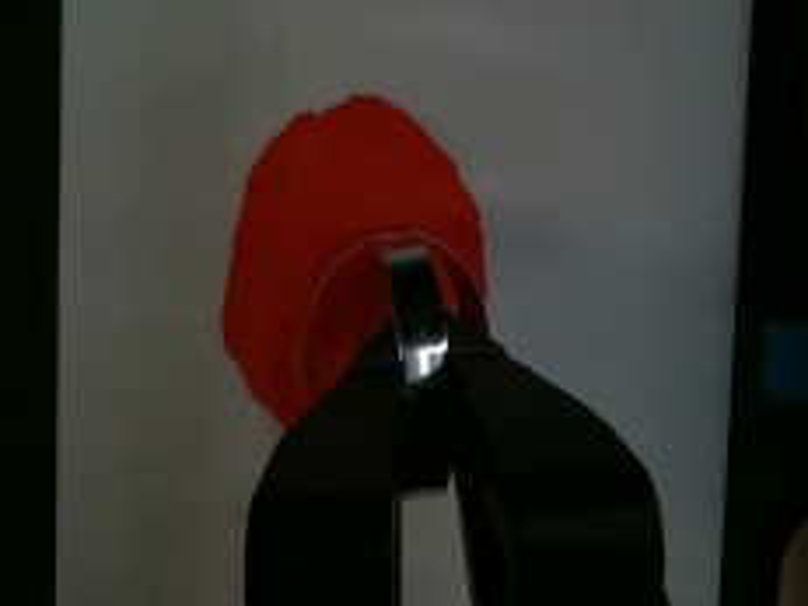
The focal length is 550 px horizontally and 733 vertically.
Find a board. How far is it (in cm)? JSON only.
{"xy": [155, 40], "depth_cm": 22.0}
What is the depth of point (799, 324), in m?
0.22
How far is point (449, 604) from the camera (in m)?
0.22
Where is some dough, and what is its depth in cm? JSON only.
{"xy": [323, 250], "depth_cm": 21.7}
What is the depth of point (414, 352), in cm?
11.1
